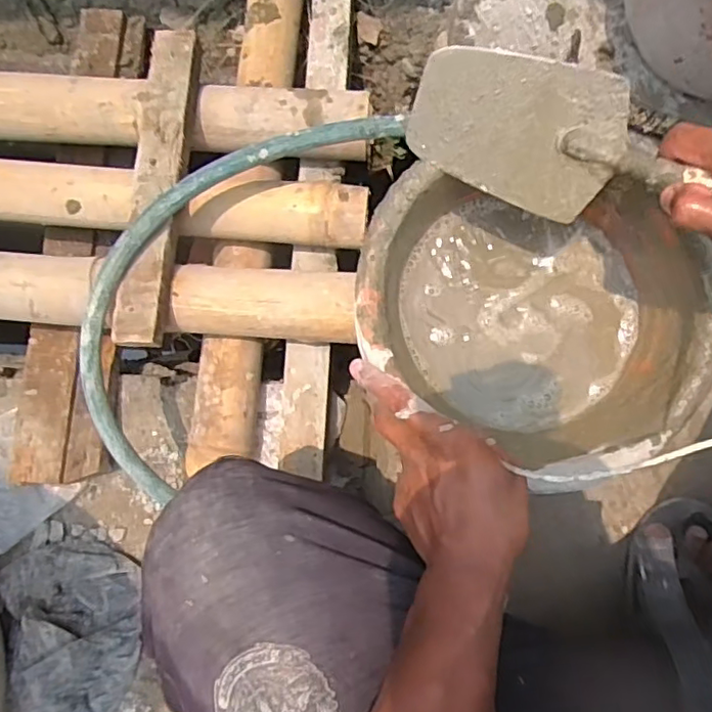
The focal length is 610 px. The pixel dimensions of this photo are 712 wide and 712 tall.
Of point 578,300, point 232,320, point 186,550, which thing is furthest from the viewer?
point 232,320

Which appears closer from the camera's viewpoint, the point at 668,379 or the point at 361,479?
the point at 668,379

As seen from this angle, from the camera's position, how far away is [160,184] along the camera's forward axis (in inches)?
22.94

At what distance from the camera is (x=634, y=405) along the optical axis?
0.46 meters

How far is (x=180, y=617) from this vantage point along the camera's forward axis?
1.187 ft

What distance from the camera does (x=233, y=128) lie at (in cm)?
63.2

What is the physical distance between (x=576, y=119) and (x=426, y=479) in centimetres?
25.4

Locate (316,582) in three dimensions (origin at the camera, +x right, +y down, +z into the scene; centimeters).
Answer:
(-2.4, 13.6, 36.5)

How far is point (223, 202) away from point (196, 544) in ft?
1.25

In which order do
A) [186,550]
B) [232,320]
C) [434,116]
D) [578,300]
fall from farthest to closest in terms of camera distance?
1. [232,320]
2. [578,300]
3. [434,116]
4. [186,550]

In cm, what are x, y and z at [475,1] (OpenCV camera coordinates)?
(11.3, -33.7, 57.6)

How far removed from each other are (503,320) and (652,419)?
13.4cm

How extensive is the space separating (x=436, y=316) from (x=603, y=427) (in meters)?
0.15

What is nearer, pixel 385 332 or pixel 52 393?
pixel 385 332

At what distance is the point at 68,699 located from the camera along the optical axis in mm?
658

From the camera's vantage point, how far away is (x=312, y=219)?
616 millimetres

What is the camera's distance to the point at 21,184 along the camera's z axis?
2.036 ft

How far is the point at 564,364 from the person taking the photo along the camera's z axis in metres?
0.50

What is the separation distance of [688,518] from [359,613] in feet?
1.28

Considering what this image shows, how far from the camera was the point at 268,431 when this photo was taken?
69.5cm

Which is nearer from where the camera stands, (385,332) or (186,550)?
(186,550)

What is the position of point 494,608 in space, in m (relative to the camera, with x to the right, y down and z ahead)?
(0.078, 0.142, 0.341)

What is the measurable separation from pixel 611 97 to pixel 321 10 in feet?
1.55
